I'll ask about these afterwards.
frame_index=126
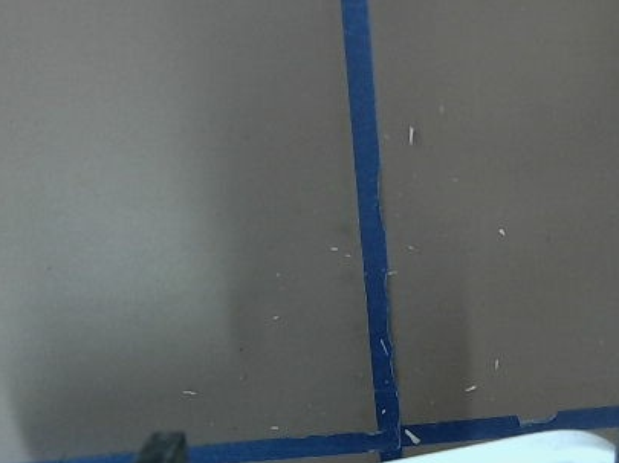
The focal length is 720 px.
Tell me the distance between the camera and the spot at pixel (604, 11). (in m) 0.261 m
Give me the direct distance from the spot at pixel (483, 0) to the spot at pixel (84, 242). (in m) 0.178 m
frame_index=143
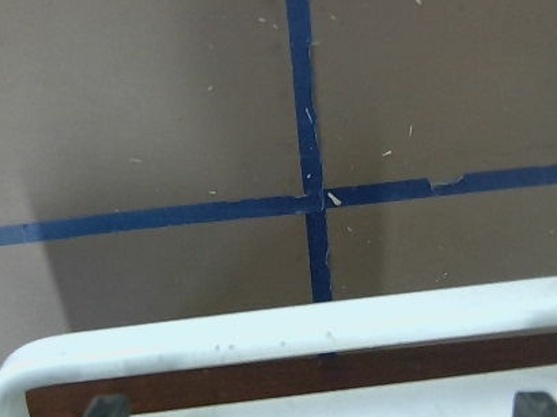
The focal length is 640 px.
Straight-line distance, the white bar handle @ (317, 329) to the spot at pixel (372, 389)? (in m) 0.040 m
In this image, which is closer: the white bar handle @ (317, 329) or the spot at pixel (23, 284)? the white bar handle @ (317, 329)
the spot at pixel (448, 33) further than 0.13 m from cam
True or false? true
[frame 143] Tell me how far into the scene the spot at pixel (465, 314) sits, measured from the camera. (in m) 0.161 m
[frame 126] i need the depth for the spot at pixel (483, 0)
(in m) 0.263 m
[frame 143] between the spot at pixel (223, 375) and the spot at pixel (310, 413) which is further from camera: the spot at pixel (223, 375)
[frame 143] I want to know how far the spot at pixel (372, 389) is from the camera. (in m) 0.187 m
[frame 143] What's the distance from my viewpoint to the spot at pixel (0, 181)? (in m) 0.300 m
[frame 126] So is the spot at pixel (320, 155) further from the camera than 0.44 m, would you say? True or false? false
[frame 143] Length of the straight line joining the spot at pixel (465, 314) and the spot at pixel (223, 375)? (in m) 0.085 m
